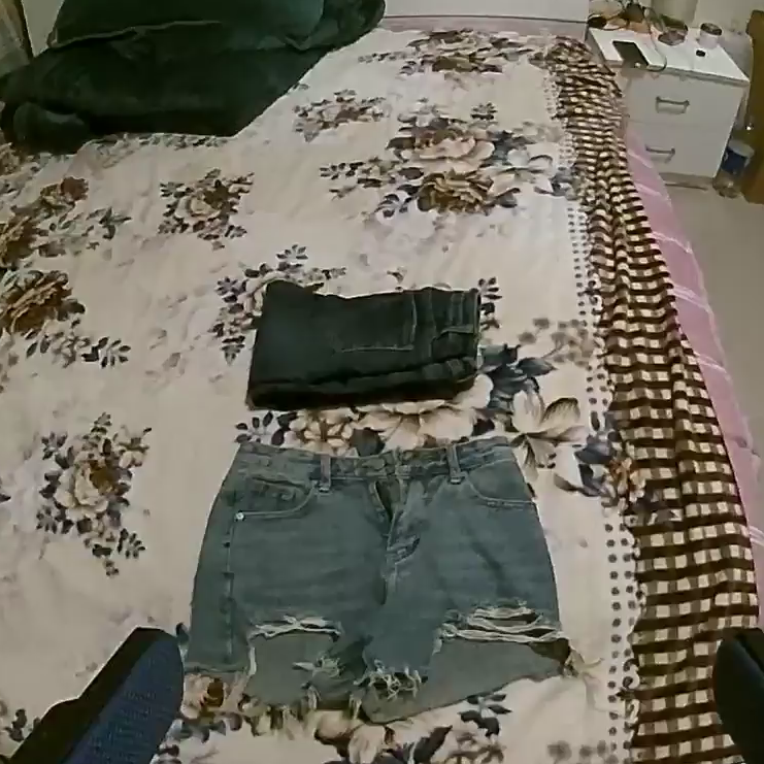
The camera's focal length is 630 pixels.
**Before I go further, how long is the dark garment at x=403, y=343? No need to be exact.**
30 centimeters.

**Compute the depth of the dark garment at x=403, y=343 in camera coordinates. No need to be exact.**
79 centimeters.

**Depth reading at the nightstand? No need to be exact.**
152 centimeters.

